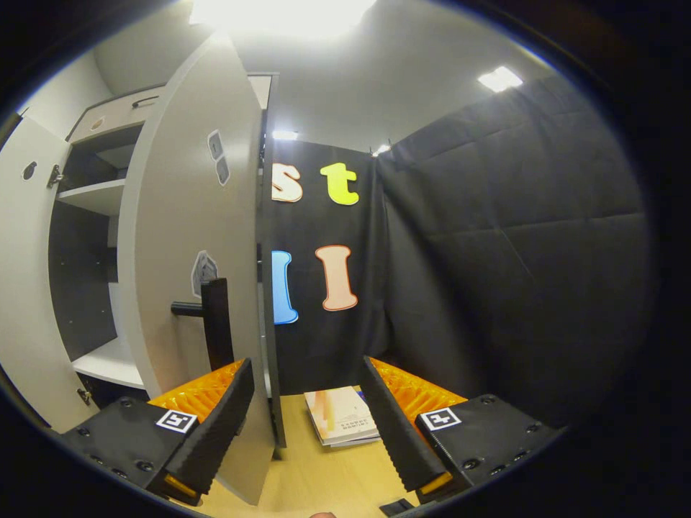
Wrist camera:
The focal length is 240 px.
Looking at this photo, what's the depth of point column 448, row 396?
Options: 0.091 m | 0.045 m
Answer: 0.091 m
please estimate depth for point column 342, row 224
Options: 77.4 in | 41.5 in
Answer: 41.5 in
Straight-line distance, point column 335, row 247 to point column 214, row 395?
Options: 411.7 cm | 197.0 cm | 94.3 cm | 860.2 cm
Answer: 94.3 cm
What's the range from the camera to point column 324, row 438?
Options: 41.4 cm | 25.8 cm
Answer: 41.4 cm
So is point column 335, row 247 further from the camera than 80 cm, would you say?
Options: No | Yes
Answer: Yes
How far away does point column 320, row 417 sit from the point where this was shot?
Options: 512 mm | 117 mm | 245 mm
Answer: 512 mm
